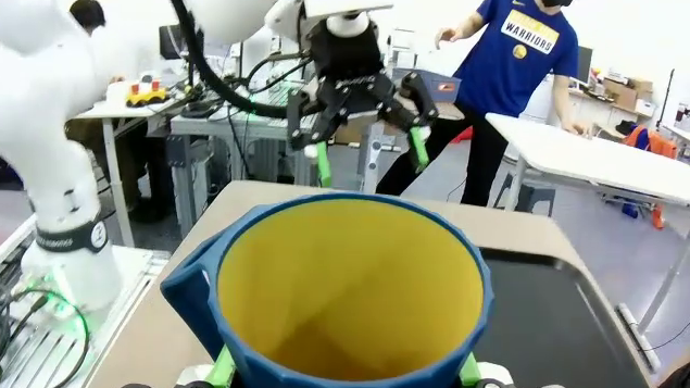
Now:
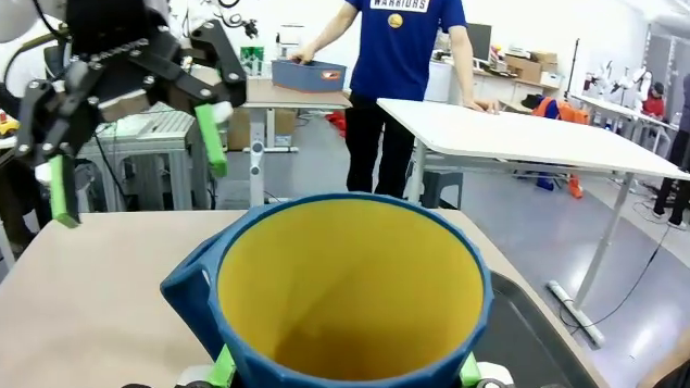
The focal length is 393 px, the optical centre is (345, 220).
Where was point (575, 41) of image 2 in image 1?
[670, 72]
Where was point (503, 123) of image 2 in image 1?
[596, 148]
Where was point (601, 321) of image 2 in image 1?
[661, 346]
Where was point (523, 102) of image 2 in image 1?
[617, 127]
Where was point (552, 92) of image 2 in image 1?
[645, 121]
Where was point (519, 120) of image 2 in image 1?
[611, 147]
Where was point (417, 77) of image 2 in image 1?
[523, 97]
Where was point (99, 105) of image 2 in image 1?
[348, 116]
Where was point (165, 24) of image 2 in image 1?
[389, 69]
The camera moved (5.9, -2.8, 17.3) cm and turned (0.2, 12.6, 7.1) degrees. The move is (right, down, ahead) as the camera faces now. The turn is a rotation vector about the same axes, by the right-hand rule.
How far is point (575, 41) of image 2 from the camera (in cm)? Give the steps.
In image 1: (670, 72)
Lens distortion: too large to triangulate
Estimated depth ≈ 340.4 cm
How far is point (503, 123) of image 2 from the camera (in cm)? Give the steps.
In image 1: (596, 148)
Lens distortion: too large to triangulate
Estimated depth ≈ 121.0 cm
